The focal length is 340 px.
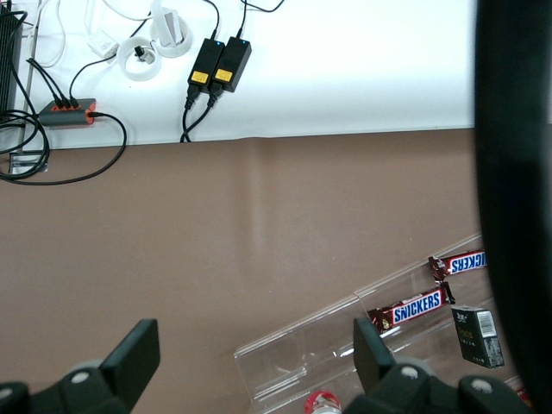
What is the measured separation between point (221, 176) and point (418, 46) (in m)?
0.478

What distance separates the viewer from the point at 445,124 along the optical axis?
2.238 feet

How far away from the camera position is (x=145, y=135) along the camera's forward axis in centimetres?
67.1

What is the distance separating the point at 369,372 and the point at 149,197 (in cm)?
58.5

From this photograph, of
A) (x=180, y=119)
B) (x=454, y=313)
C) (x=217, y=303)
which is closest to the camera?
(x=454, y=313)

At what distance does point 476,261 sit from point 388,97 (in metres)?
0.341

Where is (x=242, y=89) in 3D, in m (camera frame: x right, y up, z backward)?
(-0.075, 0.225, -0.667)

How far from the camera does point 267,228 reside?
0.607m

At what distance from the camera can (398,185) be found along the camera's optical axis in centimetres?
63.7

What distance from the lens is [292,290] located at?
0.577 metres

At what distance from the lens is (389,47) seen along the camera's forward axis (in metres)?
0.697

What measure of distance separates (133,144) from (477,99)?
0.670m

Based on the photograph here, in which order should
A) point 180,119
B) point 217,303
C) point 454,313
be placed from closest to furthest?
point 454,313, point 217,303, point 180,119

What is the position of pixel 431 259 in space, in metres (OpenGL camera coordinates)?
(0.247, -0.090, -0.565)

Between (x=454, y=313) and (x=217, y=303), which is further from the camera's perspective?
(x=217, y=303)

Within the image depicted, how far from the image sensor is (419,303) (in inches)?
20.26

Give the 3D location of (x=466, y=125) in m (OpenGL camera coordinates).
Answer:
(0.365, 0.156, -0.679)

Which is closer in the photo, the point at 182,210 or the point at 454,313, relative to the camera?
the point at 454,313

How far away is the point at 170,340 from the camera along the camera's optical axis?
558 millimetres

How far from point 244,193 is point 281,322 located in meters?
0.235

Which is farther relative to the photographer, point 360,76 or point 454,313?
point 360,76

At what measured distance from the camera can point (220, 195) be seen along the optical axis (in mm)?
630

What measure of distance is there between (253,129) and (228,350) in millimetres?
404
